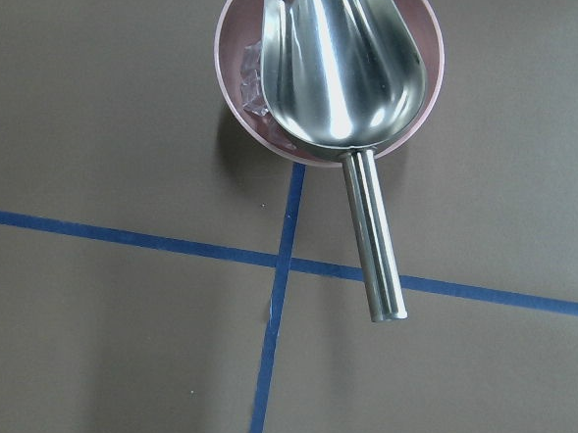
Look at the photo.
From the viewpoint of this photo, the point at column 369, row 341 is 0.348 m away.
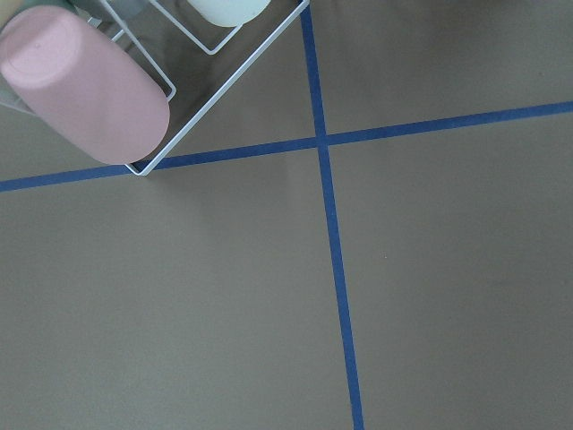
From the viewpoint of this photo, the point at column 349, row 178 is 0.387 m away.
